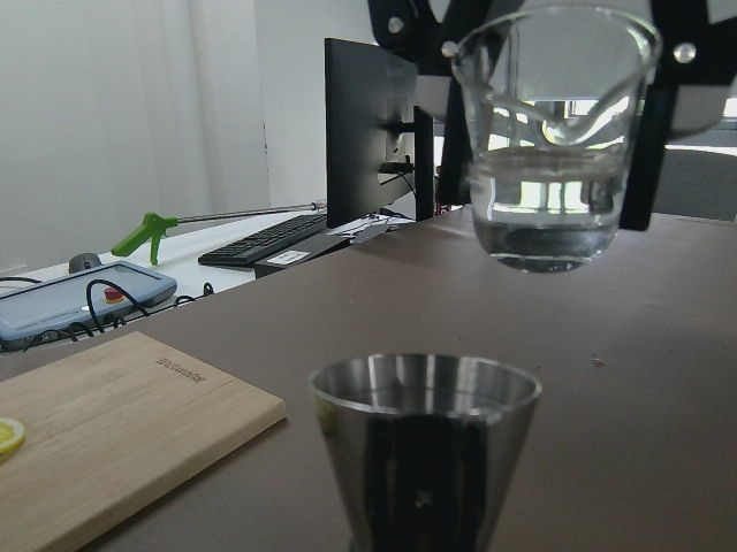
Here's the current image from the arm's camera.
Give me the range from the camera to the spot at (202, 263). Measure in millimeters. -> I'd estimate 1211mm.
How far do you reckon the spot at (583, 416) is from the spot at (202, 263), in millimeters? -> Roughly 952mm in a straight line.
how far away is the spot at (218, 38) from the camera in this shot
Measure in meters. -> Around 2.340m.
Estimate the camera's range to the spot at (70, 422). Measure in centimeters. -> 43.4cm.
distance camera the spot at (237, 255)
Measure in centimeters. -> About 118.0cm.
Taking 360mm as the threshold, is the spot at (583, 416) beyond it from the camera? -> Yes.
